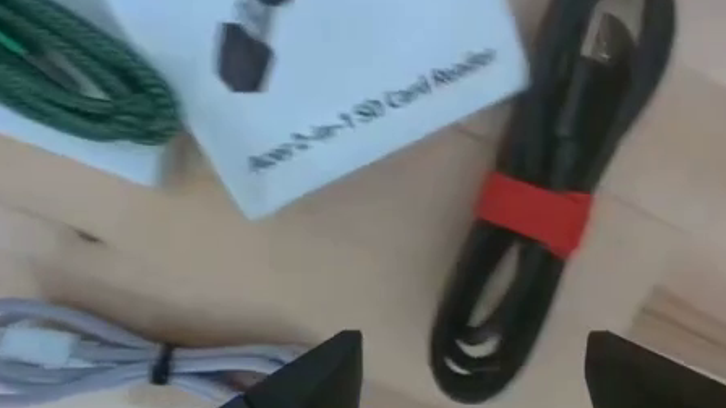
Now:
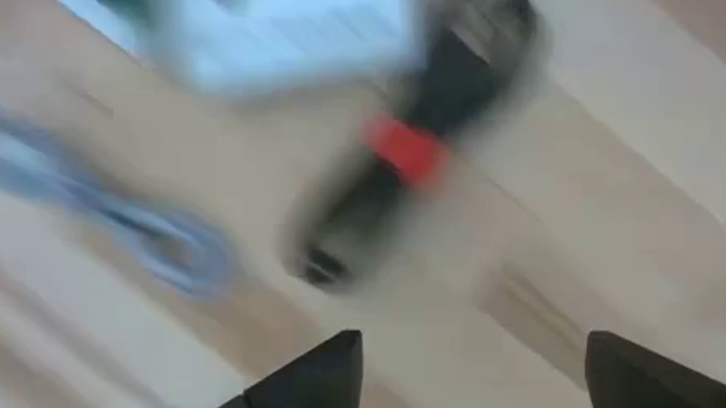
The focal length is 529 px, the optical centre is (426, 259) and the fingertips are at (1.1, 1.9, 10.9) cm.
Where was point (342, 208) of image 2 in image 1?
[476, 295]
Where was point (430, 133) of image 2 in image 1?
[575, 188]
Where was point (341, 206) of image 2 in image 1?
[473, 294]
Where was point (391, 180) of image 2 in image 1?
[540, 257]
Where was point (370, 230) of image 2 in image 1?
[522, 316]
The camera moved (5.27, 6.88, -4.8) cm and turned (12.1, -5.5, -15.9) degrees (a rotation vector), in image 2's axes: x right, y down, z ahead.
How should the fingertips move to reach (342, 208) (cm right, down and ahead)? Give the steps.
Match in image 1: (476, 295)
Lens distortion: small
Without the rotation = (476, 295) rotated by (-12.1, 5.5, 15.9) degrees = (502, 431)
Shift in y = 431 − 208 = 223 px
Pixels from centre = 431 − 259 = 172 px
Depth = (focal length × move down − pixels from centre × move ahead) ÷ shift = (529 × 6.88 − 172 × (-4.8)) ÷ 223 = (3639.52 − (-825.6)) ÷ 223 = 4465.12 ÷ 223 = 20.0 cm
Right of the camera = (x − centre x) × depth ÷ focal length = (342 − 426) × 20.0 ÷ 529 = -3.2 cm
Down from the camera = (y − centre y) × depth ÷ focal length = (208 − 259) × 20.0 ÷ 529 = -1.9 cm
Offset = (right, down, depth) − fingertips = (-3.2, -1.9, 20.0) − (1.1, 1.9, 10.9) = (-4.3, -3.8, 9.1) cm
Would the fingertips close on that exact spot? no
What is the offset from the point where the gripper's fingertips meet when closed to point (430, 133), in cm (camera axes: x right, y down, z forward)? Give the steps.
Match in image 1: (575, 188)
Lens distortion: small
Without the rotation = (575, 188) rotated by (-12.1, 5.5, 15.9) degrees = (630, 351)
Shift in y = 351 − 133 = 218 px
Pixels from centre = 351 − 259 = 92 px
Depth = (focal length × move down − pixels from centre × move ahead) ÷ shift = (529 × 6.88 − 92 × (-4.8)) ÷ 218 = (3639.52 − (-441.6)) ÷ 218 = 4081.12 ÷ 218 = 18.7 cm
Right of the camera = (x − centre x) × depth ÷ focal length = (430 − 426) × 18.7 ÷ 529 = 0.1 cm
Down from the camera = (y − centre y) × depth ÷ focal length = (133 − 259) × 18.7 ÷ 529 = -4.5 cm
Offset = (right, down, depth) − fingertips = (0.1, -4.5, 18.7) − (1.1, 1.9, 10.9) = (-1.0, -6.4, 7.8) cm
Would the fingertips close on that exact spot? no
